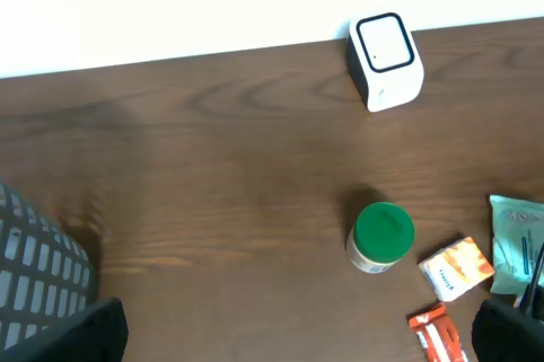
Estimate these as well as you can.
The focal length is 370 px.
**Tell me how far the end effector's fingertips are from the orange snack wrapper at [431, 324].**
16.0 inches.

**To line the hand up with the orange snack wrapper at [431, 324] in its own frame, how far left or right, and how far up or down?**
Right 6.4 inches; down 10.7 inches.

